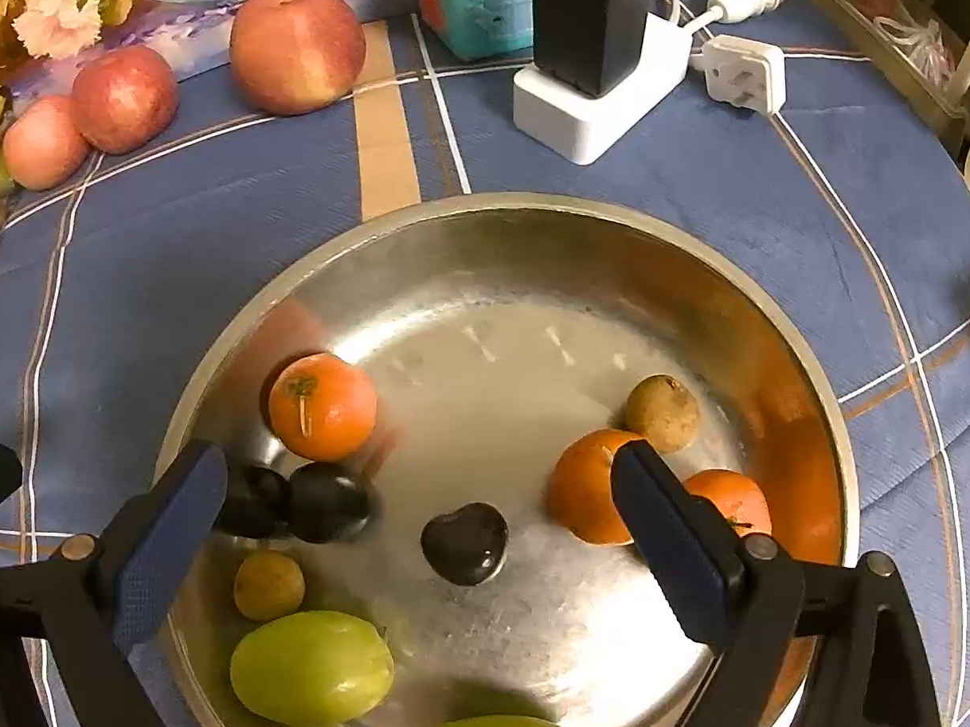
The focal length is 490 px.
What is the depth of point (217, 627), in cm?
12.6
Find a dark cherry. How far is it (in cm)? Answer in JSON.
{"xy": [464, 542], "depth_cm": 13.0}
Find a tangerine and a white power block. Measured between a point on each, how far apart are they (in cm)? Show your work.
Tangerine: at (321, 407), depth ≈ 14.7 cm
White power block: at (596, 119), depth ≈ 19.2 cm
Difference across the image ≈ 15.7 cm
Depth difference = 19.2 − 14.7 = 4.5 cm
Straight-line distance = √(difference across the image² + depth difference²) = √(15.7² + 4.5²) = 16.3 cm
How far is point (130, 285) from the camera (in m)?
0.22
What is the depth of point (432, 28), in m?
0.27
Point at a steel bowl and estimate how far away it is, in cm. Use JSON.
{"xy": [577, 232], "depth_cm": 16.5}
